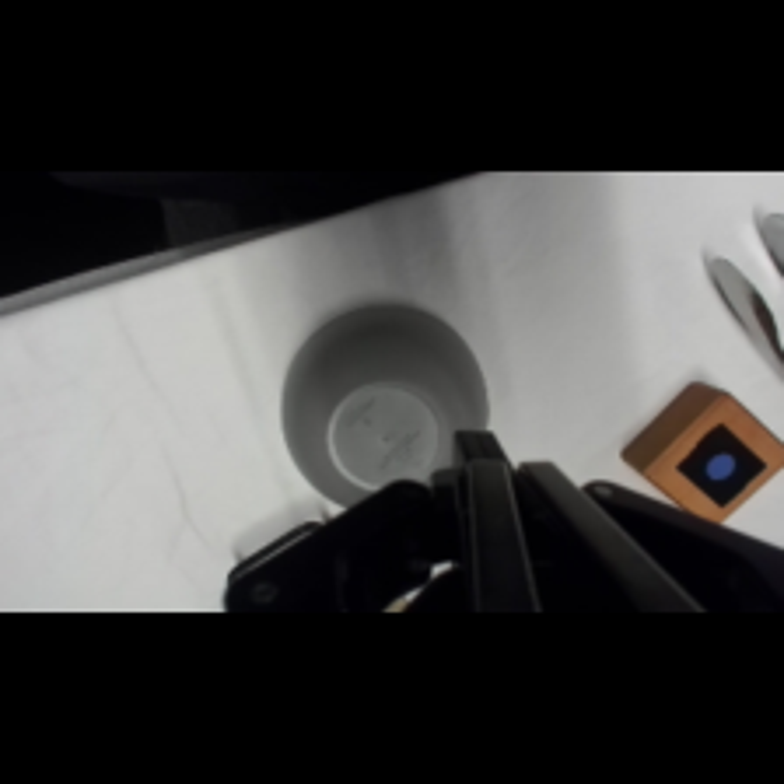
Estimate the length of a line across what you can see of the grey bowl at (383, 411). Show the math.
True span ~ 16.0 cm
Edge pixels: (287, 447), (472, 355)
Span in the image = sqrt((472 - 287)**2 + (447 - 355)**2) = 207 px
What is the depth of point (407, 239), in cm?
32.6
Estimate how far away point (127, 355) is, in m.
0.342
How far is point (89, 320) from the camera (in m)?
0.335
